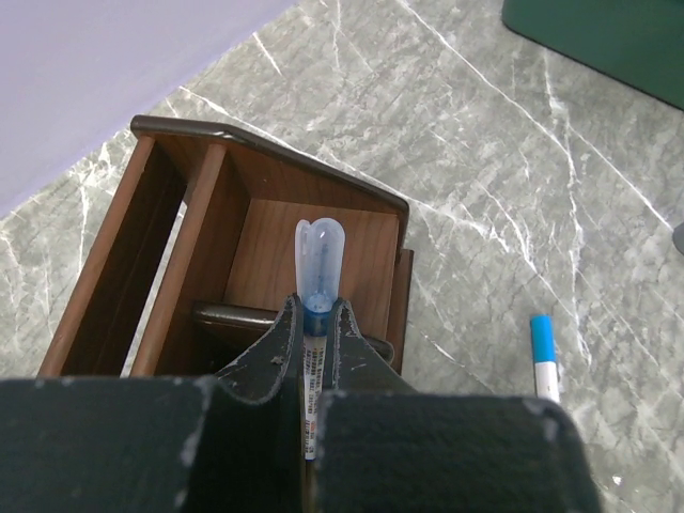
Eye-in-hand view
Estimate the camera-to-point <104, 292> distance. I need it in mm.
169

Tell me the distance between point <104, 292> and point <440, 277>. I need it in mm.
211

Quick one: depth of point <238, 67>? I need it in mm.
390

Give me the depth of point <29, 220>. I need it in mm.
334

